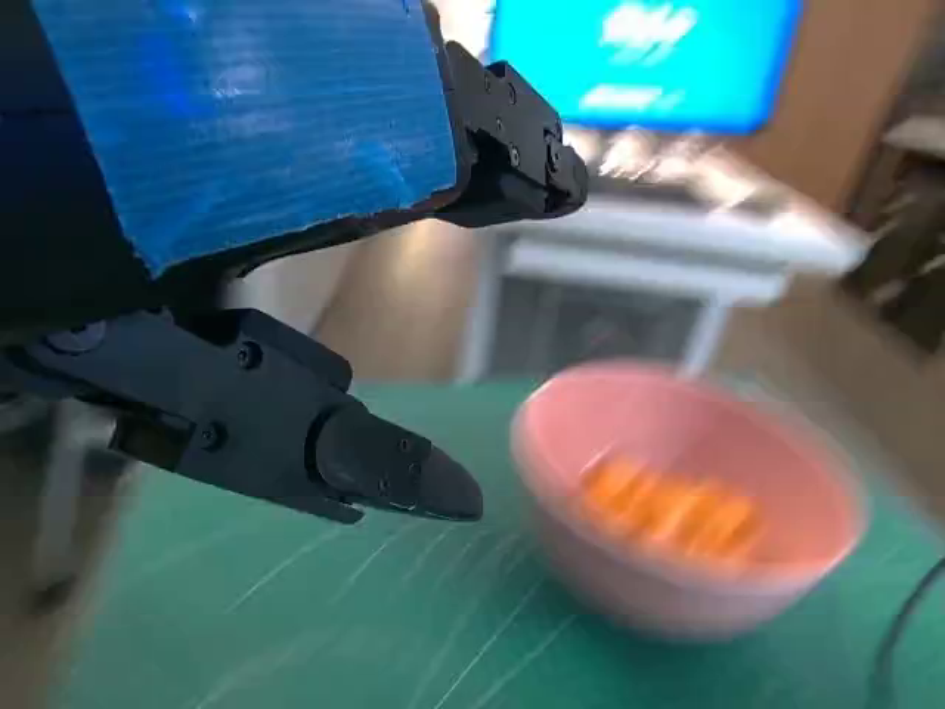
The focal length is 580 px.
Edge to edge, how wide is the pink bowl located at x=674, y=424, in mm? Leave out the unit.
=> 175
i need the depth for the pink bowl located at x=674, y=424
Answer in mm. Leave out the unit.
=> 431
